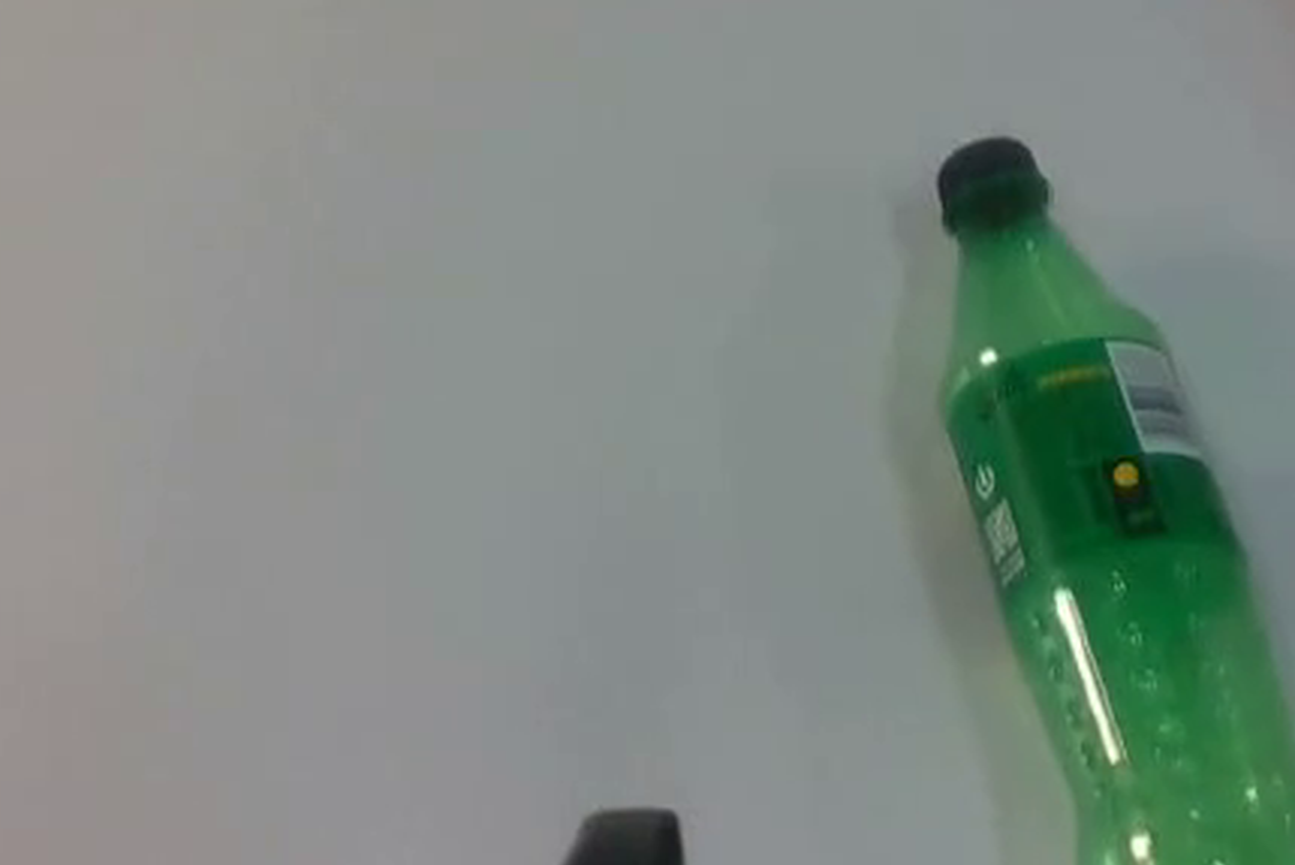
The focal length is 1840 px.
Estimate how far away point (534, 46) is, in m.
0.59
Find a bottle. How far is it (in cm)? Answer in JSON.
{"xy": [1221, 863], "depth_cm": 40.6}
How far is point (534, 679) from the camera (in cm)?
46.7
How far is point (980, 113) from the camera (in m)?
0.59
